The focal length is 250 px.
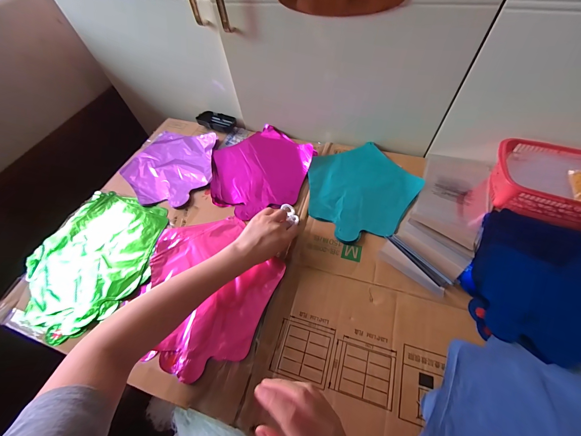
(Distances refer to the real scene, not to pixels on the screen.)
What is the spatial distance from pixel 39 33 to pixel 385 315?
3.975 feet

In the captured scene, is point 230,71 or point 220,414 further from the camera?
point 230,71

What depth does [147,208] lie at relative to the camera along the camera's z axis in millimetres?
538

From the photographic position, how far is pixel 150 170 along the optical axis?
60.2 cm

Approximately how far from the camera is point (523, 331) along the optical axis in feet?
1.183

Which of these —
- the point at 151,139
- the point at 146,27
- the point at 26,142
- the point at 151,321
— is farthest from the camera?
the point at 26,142

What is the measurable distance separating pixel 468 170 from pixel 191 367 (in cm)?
69.4

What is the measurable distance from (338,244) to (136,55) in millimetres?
925

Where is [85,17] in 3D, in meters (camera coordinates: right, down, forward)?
(-0.575, -0.561, 0.692)

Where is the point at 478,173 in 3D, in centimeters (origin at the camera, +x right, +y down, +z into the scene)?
(43.6, -10.3, 57.3)

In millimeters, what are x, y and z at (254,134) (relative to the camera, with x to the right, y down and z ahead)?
(-95, -222, 658)

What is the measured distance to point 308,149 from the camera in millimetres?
569

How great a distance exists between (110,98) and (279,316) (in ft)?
3.231

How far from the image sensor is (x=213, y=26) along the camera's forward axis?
0.499 meters

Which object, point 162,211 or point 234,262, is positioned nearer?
point 234,262

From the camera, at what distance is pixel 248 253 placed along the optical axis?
1.283ft

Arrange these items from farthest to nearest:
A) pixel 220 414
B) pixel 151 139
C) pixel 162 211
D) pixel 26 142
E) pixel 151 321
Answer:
pixel 26 142, pixel 151 139, pixel 162 211, pixel 220 414, pixel 151 321

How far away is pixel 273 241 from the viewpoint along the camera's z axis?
396 millimetres

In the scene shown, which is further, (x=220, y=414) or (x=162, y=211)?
(x=162, y=211)

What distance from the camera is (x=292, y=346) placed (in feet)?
1.235

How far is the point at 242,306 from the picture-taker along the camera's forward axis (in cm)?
41.3

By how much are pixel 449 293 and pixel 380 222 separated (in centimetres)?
15.9

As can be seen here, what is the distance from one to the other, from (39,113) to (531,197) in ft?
4.765
